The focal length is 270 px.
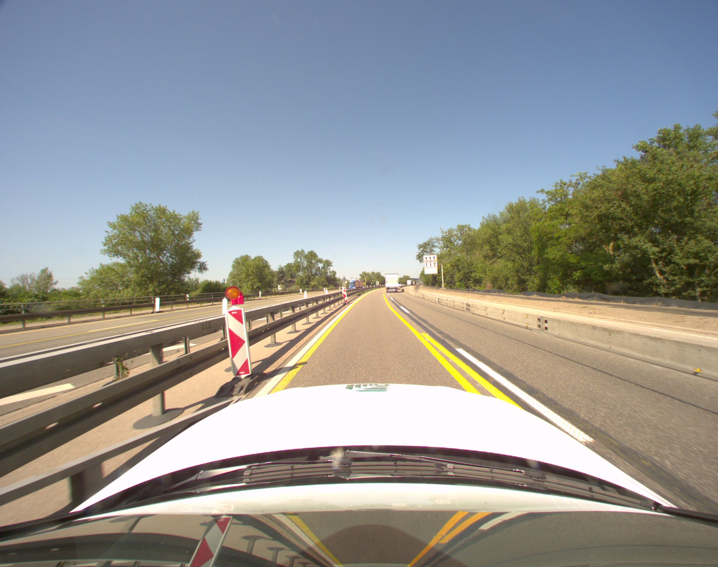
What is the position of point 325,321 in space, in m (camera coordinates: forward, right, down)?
(10.97, -1.59, 1.61)

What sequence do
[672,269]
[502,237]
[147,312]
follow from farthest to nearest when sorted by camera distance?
[502,237], [147,312], [672,269]

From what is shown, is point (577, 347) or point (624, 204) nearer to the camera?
point (577, 347)

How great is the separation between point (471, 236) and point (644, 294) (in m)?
45.8

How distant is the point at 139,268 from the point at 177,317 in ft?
56.0

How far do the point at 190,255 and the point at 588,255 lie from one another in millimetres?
40331

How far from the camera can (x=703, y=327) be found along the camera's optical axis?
7.82 metres

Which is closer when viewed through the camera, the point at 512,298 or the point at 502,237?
the point at 512,298

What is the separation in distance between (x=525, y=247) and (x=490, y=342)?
25.4 metres

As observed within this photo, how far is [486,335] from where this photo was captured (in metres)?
7.64

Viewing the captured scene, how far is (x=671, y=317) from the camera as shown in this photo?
920 centimetres

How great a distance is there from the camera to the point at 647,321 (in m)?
9.17

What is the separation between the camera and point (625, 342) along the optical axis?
5445mm

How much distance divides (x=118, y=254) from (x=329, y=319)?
3060 centimetres

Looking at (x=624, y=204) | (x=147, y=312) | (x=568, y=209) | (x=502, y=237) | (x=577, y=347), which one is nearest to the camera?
(x=577, y=347)

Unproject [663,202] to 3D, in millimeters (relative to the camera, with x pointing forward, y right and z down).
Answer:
(13842, 15439, -4056)

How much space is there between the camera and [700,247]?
1211 cm

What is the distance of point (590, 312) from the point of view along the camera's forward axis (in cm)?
1191

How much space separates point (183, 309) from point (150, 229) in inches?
482

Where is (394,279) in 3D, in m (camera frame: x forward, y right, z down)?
(47.38, 5.43, -0.47)

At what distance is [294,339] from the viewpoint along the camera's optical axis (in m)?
7.77

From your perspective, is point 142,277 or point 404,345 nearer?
point 404,345

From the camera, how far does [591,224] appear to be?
1693cm
